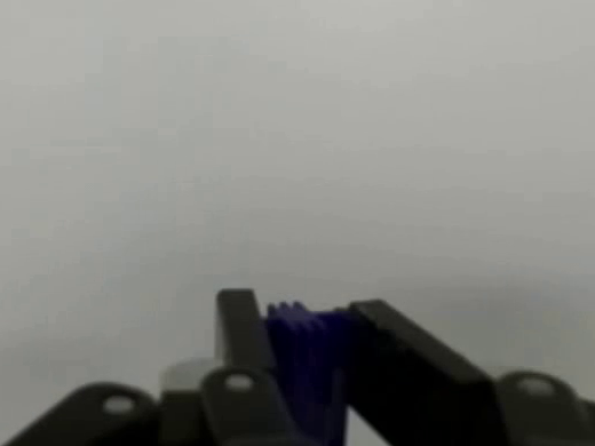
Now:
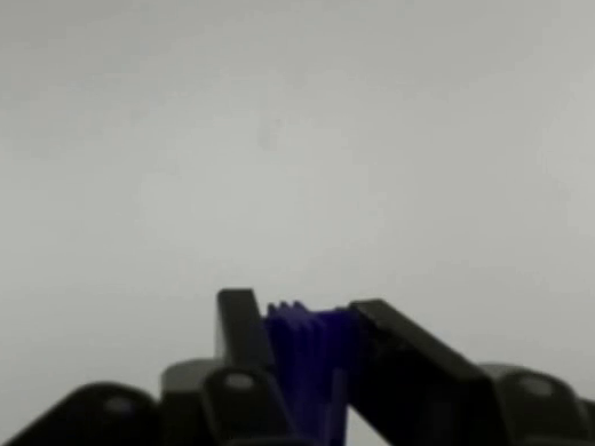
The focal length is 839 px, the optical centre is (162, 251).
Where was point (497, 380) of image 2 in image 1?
on the gripper
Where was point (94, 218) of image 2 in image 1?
[359, 70]
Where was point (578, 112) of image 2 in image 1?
out of view
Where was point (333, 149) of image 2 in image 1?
out of view
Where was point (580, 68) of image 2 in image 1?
out of view
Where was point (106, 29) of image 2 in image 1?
out of view
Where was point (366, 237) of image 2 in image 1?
out of view
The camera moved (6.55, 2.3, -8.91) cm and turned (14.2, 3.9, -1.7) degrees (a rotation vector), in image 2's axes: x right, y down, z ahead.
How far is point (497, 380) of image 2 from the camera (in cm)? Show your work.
Match in image 1: it moves with the camera, so can't triangulate
Estimated depth ≈ 12.6 cm
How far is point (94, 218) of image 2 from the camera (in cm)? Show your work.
Match in image 1: (359, 70)
Lens distortion: small
Corrected for the turn = (359, 70) rotated by (-14.2, -3.9, 1.7) degrees = (298, 287)
Disparity in x = 298 - 94 = 204 px
Pixels from centre = 298 - 162 = 136 px
Depth = (focal length × move right - pixels from centre × move ahead) / disparity = (839 × 6.55 - 136 × (-8.91)) / 204 = (5495.45 - (-1211.76)) / 204 = 6707.21 / 204 = 32.9 cm
